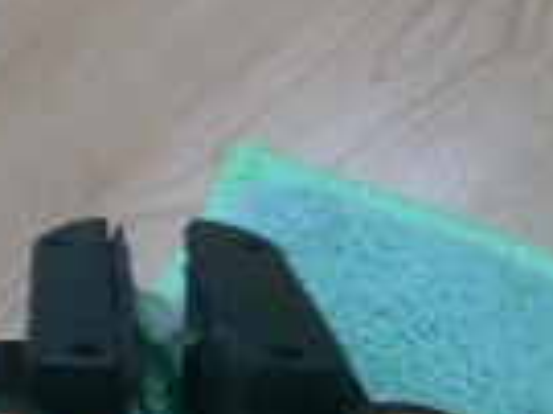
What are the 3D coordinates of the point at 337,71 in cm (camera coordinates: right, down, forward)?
(1.0, -2.5, 17.5)

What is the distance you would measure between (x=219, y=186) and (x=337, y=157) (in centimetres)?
2.2

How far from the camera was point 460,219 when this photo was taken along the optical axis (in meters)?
0.162

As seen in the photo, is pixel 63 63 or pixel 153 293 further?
pixel 63 63

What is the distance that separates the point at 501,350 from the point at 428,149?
0.043 metres

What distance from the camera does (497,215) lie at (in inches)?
6.45

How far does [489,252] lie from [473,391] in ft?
0.097

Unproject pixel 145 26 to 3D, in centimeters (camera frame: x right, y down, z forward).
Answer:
(-2.6, -3.5, 17.6)

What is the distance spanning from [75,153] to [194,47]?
1.27 inches

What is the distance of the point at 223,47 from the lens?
17.6 cm

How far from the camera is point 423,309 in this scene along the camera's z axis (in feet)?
0.471

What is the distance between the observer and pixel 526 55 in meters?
0.182

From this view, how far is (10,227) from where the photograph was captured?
5.97 inches

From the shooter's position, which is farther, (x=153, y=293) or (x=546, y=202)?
(x=546, y=202)

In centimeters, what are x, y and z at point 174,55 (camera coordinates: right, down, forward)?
(-2.0, -2.9, 17.3)

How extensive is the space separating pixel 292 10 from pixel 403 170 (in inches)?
1.58

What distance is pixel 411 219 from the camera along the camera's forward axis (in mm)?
160

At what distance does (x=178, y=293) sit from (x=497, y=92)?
72 millimetres

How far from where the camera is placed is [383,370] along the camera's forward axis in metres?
0.136

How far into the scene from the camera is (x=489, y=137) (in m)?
0.172
